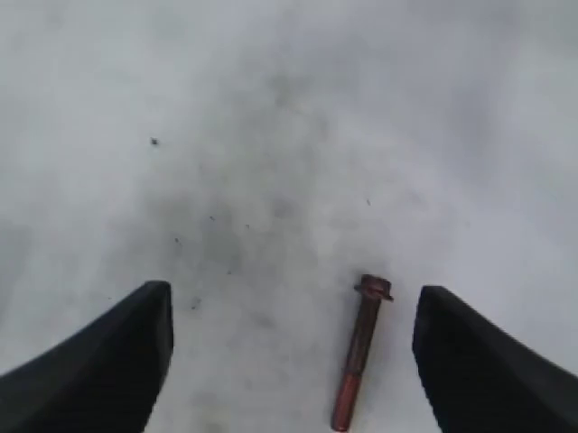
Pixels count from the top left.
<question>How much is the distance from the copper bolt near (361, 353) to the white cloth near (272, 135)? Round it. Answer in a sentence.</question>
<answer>Between the copper bolt near (361, 353) and the white cloth near (272, 135), the distance is 0.13 m.</answer>
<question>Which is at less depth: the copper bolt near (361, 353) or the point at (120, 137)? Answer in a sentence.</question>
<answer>Of the copper bolt near (361, 353) and the point at (120, 137), the one in front from the camera's view is the copper bolt near (361, 353).</answer>
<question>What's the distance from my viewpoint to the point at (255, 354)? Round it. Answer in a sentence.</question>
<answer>The point at (255, 354) has a depth from the camera of 0.23 m.</answer>
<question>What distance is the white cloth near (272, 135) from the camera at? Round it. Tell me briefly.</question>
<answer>The depth of the white cloth near (272, 135) is 0.26 m.</answer>
